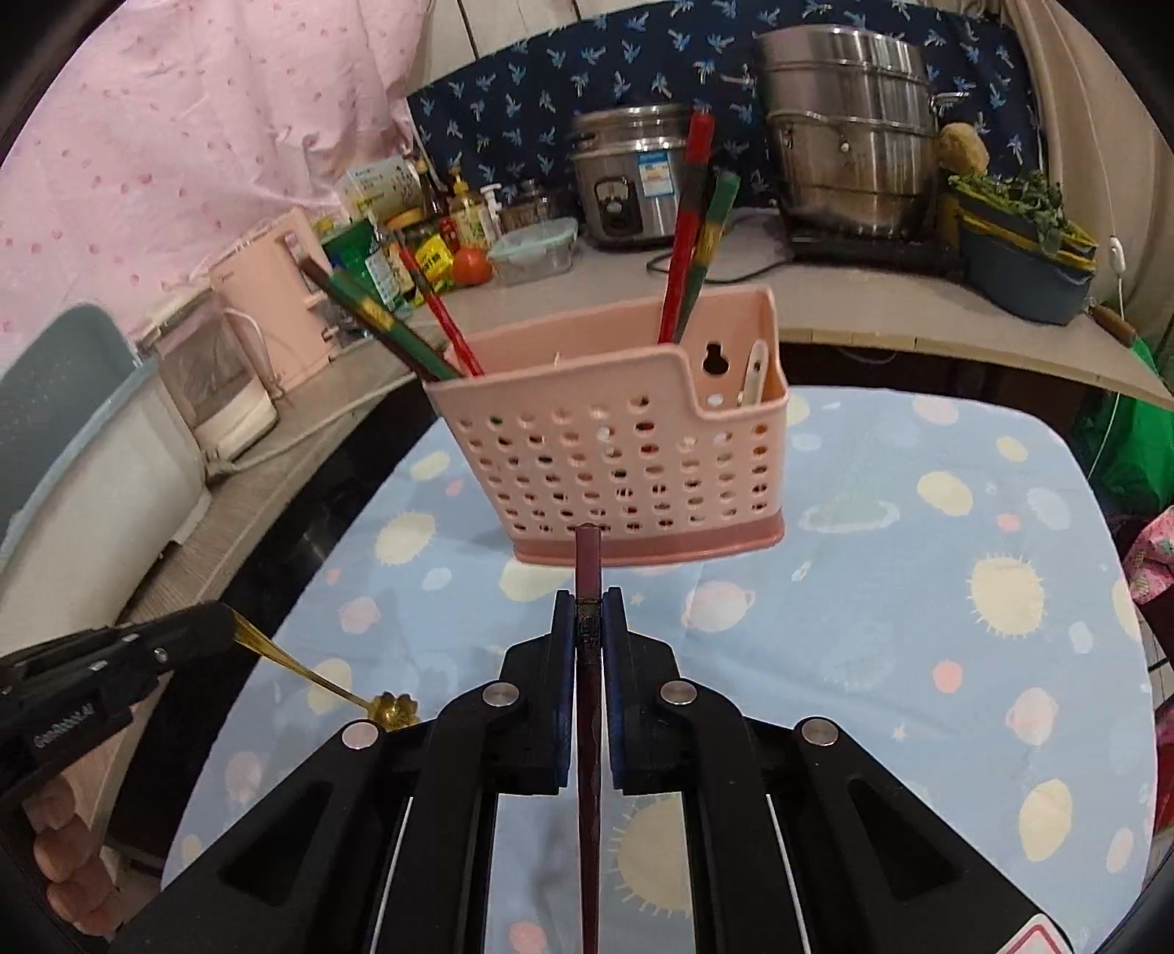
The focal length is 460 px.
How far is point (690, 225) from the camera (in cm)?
15.2
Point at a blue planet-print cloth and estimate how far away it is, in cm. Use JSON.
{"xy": [939, 601], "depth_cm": 20.5}
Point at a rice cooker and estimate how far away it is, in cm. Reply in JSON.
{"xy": [629, 153], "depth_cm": 56.4}
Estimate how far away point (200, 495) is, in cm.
37.2
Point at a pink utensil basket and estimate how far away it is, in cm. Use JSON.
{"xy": [585, 422], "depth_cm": 22.3}
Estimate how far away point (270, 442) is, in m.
0.447
